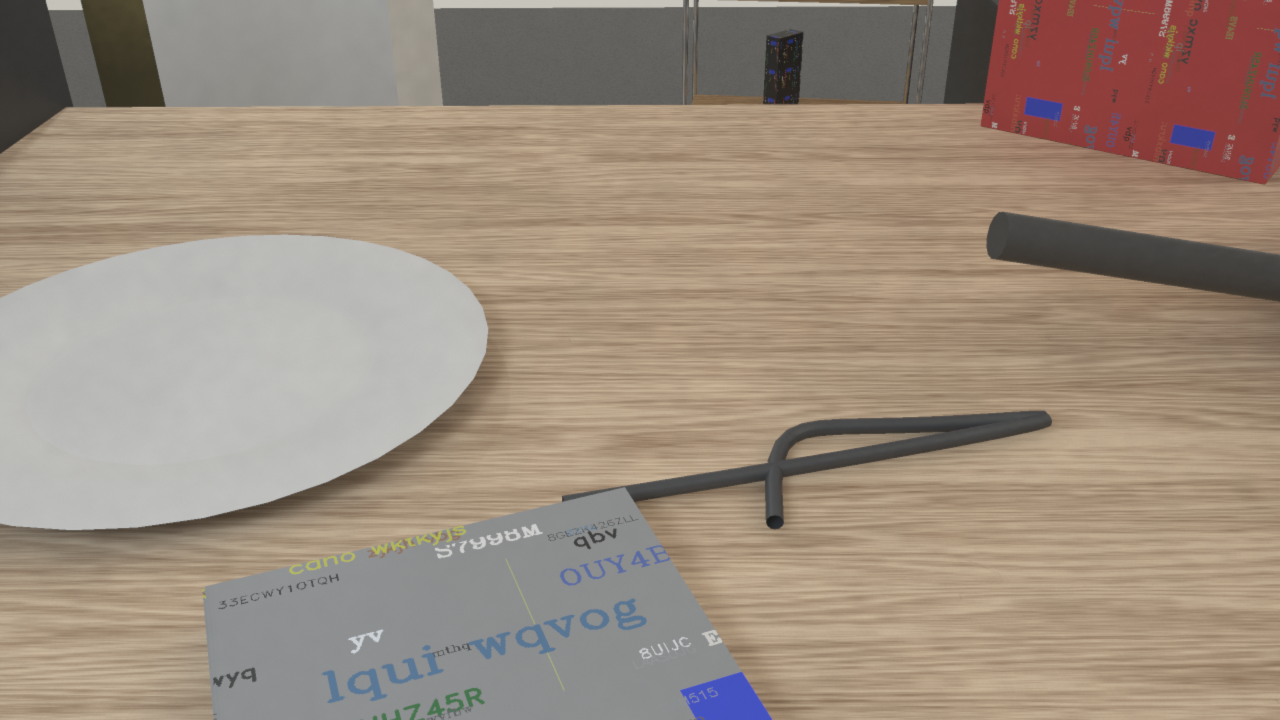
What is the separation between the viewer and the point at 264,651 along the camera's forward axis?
1.174ft

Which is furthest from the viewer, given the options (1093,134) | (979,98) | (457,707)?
(979,98)

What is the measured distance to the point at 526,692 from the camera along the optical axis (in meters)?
0.342

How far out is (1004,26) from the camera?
806 millimetres

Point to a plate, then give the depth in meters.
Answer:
(221, 375), 0.532 meters

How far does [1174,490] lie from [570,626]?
25.6 centimetres

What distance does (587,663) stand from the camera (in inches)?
13.88

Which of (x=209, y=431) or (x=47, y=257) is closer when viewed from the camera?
(x=209, y=431)

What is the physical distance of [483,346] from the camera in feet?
1.748

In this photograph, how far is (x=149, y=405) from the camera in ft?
1.671

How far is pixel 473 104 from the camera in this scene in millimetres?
3769

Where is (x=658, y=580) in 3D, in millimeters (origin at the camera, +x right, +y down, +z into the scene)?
(6, 75, 386)

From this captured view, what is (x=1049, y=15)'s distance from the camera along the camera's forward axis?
784 millimetres

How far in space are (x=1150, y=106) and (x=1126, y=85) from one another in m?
0.021

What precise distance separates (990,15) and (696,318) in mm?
2170

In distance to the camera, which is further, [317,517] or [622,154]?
[622,154]

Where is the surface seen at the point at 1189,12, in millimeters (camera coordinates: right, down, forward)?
(351, -222, 729)

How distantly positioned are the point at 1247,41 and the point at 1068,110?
0.120 metres
